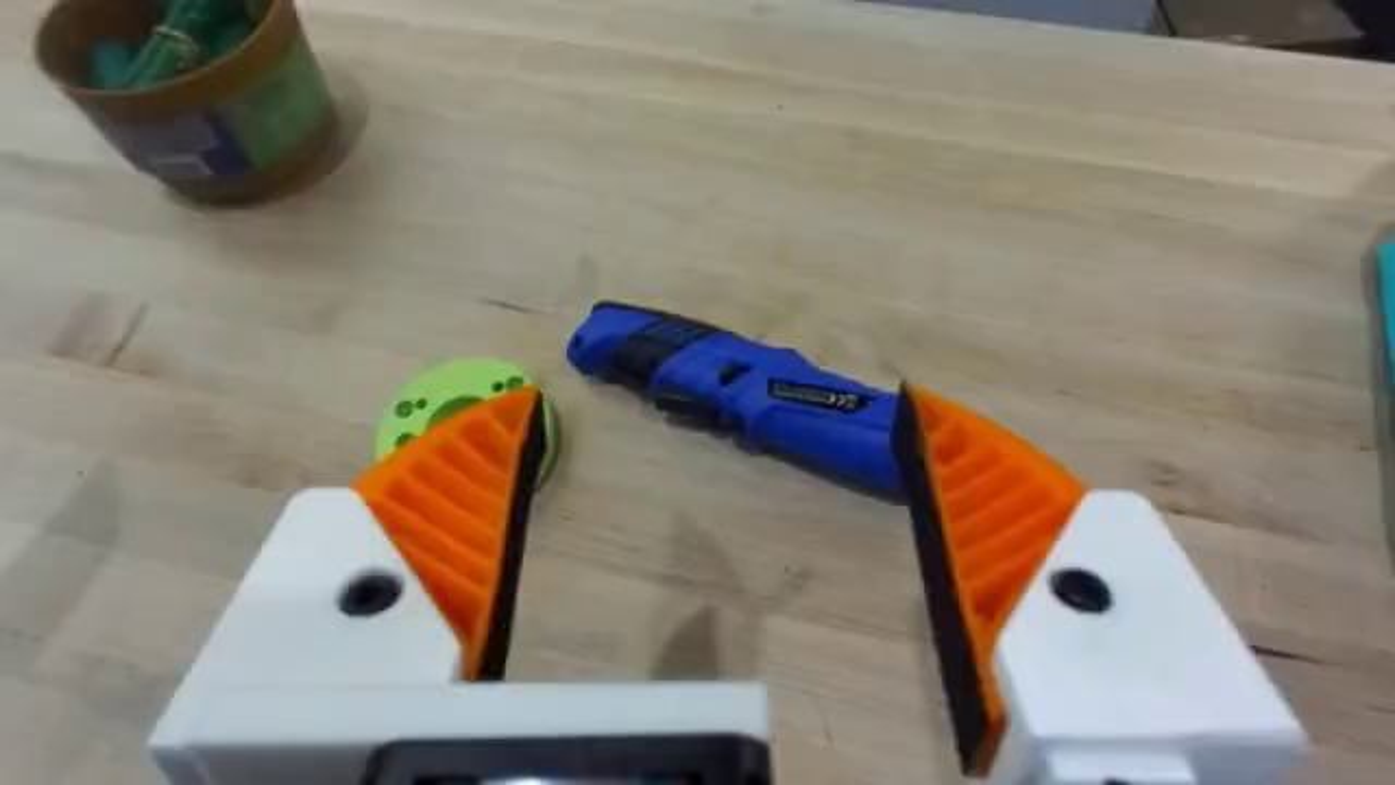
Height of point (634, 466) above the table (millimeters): 59
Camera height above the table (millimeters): 425
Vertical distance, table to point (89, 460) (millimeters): 23
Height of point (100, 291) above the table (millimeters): 19
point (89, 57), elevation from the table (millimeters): 95
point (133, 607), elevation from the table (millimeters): 33
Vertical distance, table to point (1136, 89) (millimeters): 0
